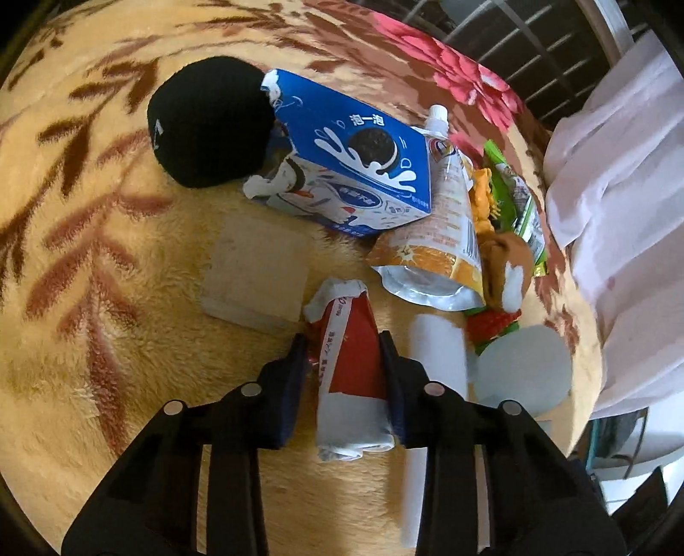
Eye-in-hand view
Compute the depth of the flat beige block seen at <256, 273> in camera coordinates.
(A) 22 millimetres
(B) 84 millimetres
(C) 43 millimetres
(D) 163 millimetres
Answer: B
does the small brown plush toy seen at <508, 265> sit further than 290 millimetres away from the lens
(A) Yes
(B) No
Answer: B
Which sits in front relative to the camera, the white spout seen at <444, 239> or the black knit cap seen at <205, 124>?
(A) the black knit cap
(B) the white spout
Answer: A
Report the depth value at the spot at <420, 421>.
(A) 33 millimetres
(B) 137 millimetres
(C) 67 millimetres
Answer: C
